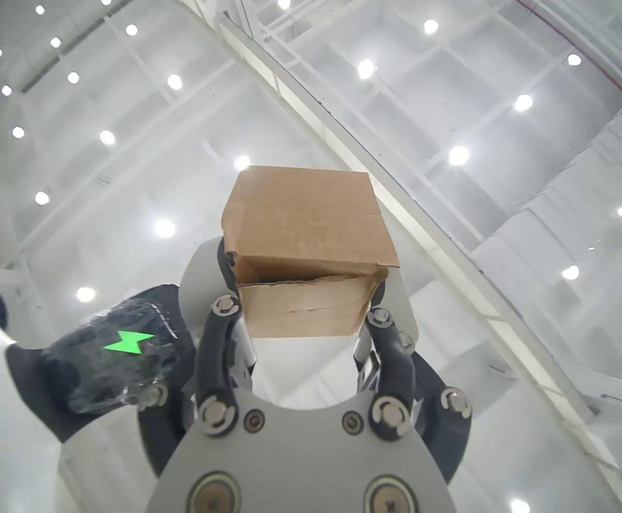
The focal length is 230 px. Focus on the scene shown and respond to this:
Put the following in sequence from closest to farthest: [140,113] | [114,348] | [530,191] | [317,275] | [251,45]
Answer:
[317,275] < [114,348] < [530,191] < [251,45] < [140,113]

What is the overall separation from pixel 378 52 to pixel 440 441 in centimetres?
850.1

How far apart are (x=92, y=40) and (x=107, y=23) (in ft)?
2.04

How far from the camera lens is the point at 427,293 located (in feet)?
17.25

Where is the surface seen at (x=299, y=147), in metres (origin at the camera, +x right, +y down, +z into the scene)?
(-0.116, -3.021, 6.202)

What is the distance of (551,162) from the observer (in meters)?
4.89

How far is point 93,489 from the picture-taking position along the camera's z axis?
3.35 m

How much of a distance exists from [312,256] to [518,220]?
6012mm

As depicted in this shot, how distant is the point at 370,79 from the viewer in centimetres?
587.0

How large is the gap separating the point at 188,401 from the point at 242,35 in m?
8.00

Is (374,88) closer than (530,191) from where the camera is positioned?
No

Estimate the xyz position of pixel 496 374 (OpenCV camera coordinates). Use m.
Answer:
(4.429, 2.635, 5.038)

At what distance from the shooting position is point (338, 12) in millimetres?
5801

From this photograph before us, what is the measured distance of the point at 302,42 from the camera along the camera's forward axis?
19.379 feet

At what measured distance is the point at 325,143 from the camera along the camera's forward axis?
578.5cm

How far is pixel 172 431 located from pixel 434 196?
5492mm

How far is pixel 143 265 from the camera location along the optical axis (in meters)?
6.32

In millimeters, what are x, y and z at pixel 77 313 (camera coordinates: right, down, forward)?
(-5638, 1326, 5449)

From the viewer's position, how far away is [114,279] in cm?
595.2

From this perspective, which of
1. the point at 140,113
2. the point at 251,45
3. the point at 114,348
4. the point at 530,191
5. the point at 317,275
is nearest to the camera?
the point at 317,275

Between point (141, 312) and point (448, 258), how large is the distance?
15.472ft

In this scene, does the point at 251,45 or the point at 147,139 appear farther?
the point at 147,139

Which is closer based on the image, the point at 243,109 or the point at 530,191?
the point at 530,191
